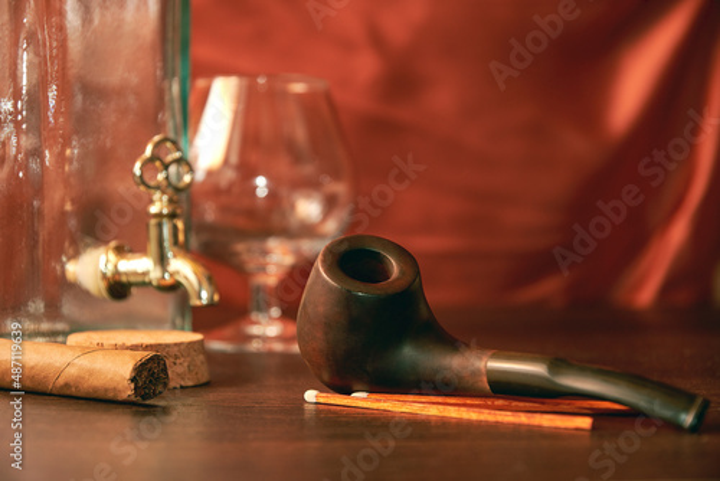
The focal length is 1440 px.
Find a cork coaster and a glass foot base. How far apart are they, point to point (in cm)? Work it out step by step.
Cork coaster: at (162, 343), depth ≈ 50.6 cm
Glass foot base: at (254, 337), depth ≈ 66.1 cm
Offset across the image ≈ 2.3 cm
Depth offset = 66.1 − 50.6 = 15.5 cm
Total distance = √(offset across the image² + depth offset²) = √(2.3² + 15.5²) = 15.7 cm
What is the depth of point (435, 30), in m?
0.868
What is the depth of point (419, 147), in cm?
87.0
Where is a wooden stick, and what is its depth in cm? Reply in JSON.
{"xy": [455, 411], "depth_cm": 45.2}
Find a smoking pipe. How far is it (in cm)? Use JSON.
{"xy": [422, 356], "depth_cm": 47.3}
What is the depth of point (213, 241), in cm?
69.9
